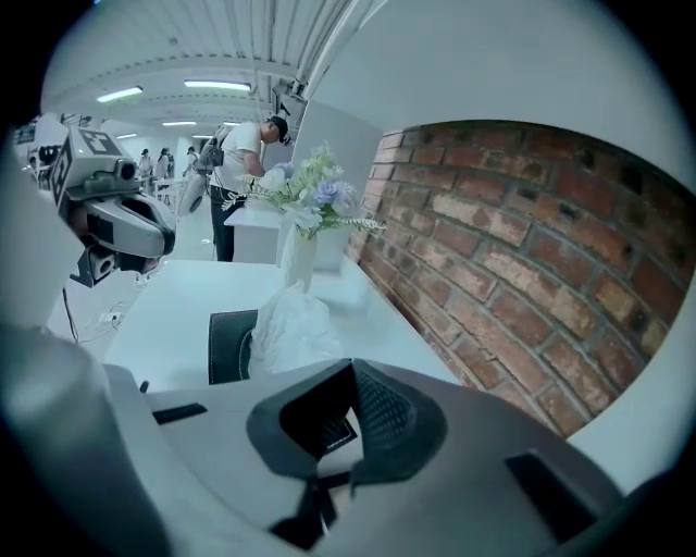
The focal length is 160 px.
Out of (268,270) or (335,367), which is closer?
(335,367)

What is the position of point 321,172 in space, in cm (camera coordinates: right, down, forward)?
(-5.3, -19.1, 26.0)

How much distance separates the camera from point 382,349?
34.8 cm

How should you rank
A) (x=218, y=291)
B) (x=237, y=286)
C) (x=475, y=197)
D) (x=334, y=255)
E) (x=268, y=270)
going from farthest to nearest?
(x=334, y=255) → (x=268, y=270) → (x=237, y=286) → (x=218, y=291) → (x=475, y=197)

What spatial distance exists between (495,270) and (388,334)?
0.25m

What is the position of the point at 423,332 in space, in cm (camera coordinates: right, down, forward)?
(17.3, 12.6, 36.6)

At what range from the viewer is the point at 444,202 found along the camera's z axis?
1.054 feet

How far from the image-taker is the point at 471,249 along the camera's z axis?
0.27m

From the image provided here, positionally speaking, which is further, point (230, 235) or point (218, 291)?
point (230, 235)

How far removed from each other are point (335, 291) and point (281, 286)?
18.2 cm

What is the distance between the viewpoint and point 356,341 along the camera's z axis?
1.161 feet

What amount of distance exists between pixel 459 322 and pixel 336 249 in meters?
0.44

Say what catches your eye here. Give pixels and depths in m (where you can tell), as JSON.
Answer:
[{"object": "box", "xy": [231, 346], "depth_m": 0.159}, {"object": "tissue", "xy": [288, 327]}, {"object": "person", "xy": [245, 163]}]

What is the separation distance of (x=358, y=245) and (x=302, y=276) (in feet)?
1.16

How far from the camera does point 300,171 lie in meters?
0.26

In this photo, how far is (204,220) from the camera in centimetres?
189.6

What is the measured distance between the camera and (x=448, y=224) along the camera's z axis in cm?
31.5

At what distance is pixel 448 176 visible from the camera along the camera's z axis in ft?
1.00
